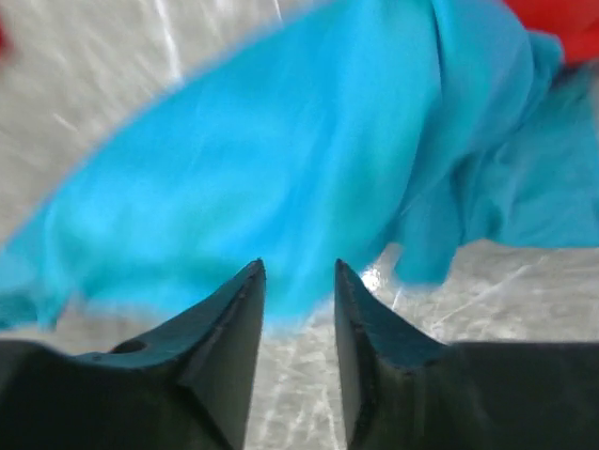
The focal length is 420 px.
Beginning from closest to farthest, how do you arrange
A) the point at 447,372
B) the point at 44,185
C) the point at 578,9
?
the point at 447,372 < the point at 578,9 < the point at 44,185

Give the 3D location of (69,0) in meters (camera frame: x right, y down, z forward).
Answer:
(-0.229, -0.223, 0.418)

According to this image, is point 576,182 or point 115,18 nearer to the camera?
point 576,182

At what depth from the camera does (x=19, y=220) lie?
496 millimetres

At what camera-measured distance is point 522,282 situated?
1.072 feet

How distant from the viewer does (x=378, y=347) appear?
0.249ft

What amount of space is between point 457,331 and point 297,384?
0.16 metres

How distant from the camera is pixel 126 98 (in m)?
0.42

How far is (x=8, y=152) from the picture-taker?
0.48 meters

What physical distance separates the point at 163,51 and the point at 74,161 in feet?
0.52

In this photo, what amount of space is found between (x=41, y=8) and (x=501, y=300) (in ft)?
1.72

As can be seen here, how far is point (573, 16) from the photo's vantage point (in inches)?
10.83

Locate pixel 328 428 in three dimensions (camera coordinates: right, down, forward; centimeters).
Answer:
(2.8, 19.8, 40.9)

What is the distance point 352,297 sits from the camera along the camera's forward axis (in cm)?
10.8

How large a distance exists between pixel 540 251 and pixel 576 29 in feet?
0.52

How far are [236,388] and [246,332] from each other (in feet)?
0.05

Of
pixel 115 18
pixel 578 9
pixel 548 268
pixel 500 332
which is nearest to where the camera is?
pixel 578 9

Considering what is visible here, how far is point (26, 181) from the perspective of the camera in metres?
0.48

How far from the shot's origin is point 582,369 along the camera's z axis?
3.2 centimetres

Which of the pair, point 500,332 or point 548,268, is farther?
point 500,332

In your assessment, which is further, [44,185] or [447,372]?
[44,185]

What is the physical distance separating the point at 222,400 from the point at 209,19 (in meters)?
0.37

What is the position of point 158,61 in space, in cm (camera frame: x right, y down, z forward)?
(-13.3, -15.5, 39.8)
